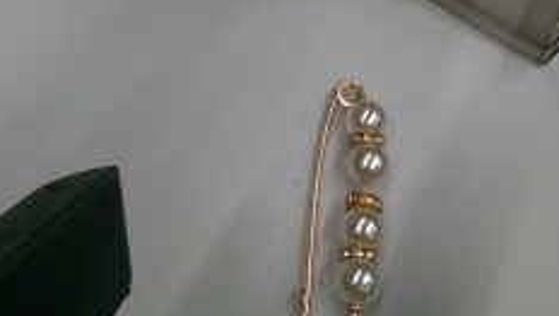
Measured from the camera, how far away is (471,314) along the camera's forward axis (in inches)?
5.29

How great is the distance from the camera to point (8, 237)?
0.235 ft

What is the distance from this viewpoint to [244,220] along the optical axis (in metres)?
0.141

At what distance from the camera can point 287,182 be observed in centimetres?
14.5

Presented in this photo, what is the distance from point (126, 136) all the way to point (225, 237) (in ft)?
0.129

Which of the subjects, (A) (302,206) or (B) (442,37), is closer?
(A) (302,206)

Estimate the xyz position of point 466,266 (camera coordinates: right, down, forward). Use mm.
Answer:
(51, 30, 139)

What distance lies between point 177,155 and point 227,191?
1.7 centimetres

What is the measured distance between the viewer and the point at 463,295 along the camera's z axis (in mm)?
136

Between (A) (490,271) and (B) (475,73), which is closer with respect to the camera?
(A) (490,271)

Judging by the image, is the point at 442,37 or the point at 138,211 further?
the point at 442,37

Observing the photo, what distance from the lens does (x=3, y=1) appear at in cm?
16.1

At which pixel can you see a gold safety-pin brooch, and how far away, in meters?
[348,223], 0.137 meters

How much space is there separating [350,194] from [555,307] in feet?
0.210

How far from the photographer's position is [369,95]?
15.7cm

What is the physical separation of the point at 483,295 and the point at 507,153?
4.4 centimetres

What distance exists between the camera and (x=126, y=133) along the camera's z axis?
148 millimetres

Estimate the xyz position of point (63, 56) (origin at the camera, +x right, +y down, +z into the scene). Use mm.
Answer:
(-61, -29, 155)
